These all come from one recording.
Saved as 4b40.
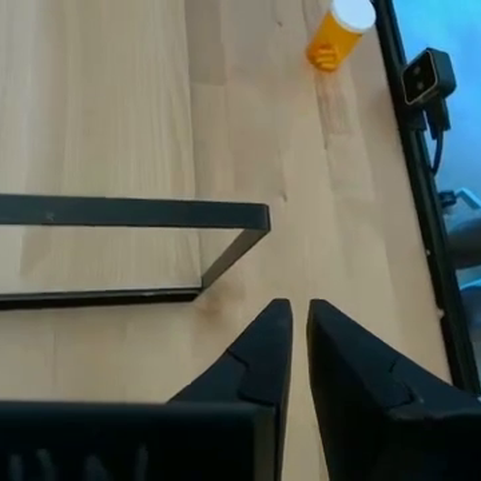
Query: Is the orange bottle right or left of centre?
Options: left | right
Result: right
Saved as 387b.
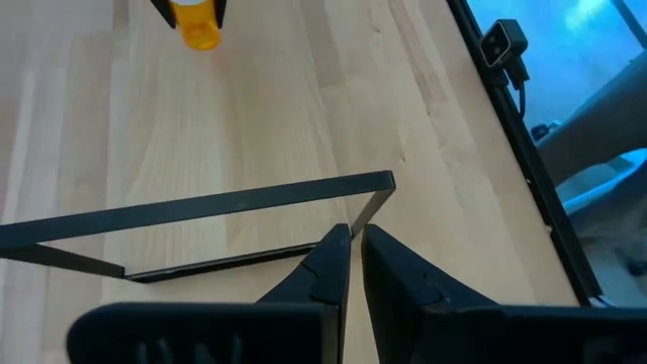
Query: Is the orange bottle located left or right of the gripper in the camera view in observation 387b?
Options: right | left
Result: left
